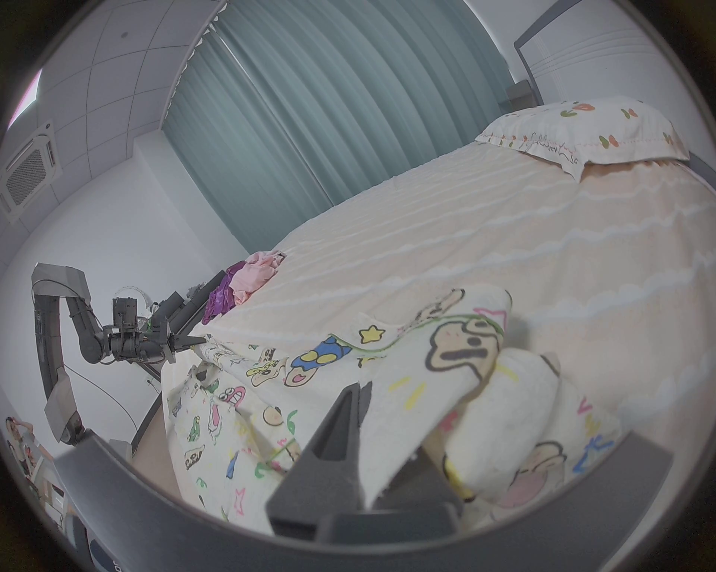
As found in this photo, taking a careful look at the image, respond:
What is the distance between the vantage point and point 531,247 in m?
0.144

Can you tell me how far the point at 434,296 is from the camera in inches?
7.00

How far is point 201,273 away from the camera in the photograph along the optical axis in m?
2.125

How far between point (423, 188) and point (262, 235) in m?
2.168

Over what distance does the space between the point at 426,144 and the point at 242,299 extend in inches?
56.07

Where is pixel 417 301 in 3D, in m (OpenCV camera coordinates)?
(0.056, 0.015, 0.178)

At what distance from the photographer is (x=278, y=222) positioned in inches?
76.71

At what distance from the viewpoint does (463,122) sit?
3.014 ft

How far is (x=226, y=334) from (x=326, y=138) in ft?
4.994

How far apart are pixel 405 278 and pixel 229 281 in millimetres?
703

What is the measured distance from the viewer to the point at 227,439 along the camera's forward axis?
146 mm

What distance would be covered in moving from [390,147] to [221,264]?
246.0cm

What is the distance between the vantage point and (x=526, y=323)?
0.101 meters

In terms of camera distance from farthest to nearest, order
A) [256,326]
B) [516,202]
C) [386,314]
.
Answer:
[256,326]
[516,202]
[386,314]

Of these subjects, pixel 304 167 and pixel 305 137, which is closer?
pixel 305 137

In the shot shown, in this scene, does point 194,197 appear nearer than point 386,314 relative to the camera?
No

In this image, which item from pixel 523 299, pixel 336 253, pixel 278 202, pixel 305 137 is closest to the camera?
pixel 523 299

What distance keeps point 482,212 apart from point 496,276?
146mm

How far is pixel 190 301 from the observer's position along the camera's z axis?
1.873 meters

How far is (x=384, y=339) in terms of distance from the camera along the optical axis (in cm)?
14.9

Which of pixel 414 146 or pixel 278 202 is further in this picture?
pixel 278 202

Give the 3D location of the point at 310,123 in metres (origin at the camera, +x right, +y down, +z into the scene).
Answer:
(-0.368, -1.274, 1.207)

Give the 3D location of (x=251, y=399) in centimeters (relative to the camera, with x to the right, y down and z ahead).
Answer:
(-12.9, 13.7, 19.4)
